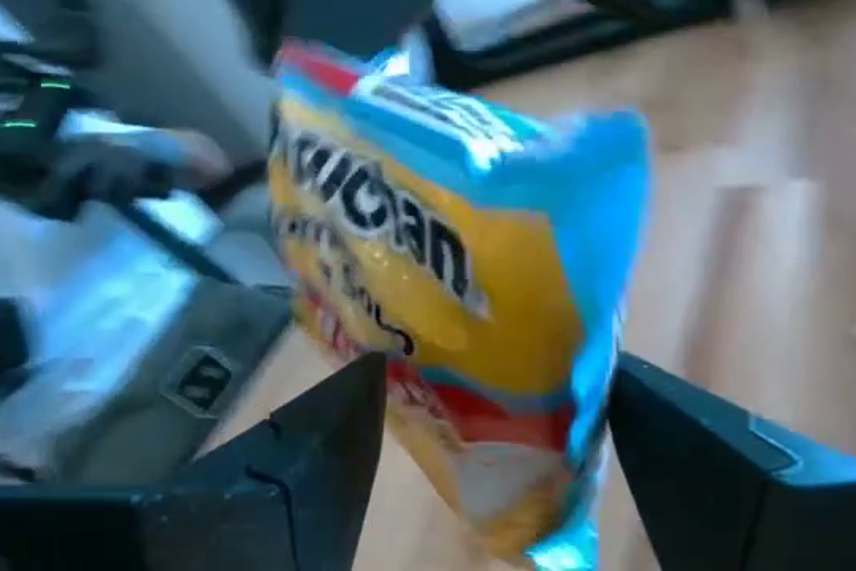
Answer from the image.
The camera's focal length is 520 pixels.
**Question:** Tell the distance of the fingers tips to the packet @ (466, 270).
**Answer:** 3.6 centimetres

